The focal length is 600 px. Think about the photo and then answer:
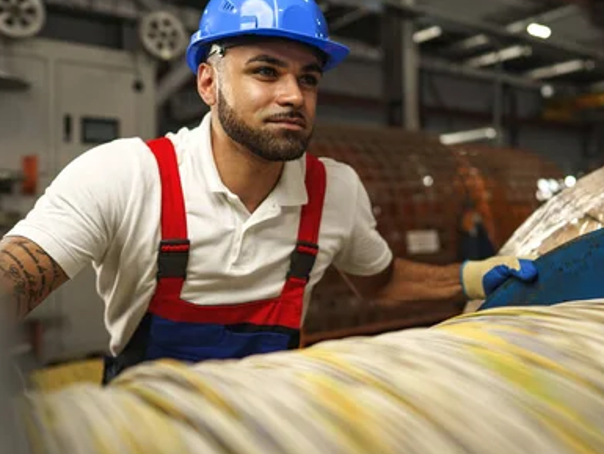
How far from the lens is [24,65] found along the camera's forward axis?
12.6 ft

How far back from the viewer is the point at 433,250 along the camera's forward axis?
3325 mm

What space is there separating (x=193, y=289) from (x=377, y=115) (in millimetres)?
9100

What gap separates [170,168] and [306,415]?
115 centimetres

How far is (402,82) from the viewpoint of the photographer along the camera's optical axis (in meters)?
4.20

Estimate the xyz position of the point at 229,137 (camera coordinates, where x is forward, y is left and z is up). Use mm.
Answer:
(1629, 189, 239)

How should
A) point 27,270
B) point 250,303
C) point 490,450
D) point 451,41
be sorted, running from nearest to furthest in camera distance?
point 490,450
point 27,270
point 250,303
point 451,41

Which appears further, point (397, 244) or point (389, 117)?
point (389, 117)

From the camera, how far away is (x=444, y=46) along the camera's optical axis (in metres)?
10.4

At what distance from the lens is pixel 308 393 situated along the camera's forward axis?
513 millimetres

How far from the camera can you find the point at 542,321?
0.66 m

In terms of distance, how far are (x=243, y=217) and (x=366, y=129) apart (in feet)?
6.50

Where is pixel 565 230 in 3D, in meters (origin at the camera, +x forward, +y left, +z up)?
(1.34, -0.61, -0.01)

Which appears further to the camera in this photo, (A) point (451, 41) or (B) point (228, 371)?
(A) point (451, 41)

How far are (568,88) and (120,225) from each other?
40.8ft

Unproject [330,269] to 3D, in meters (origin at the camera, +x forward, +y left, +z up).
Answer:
(2.85, -0.14, -0.20)

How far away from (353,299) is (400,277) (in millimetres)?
1162

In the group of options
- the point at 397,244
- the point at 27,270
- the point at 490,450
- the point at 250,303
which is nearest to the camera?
the point at 490,450

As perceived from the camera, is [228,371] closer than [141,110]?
Yes

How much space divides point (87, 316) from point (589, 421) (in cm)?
377

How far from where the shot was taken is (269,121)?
155 cm

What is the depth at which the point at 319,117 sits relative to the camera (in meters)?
9.83

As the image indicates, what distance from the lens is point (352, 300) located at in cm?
306
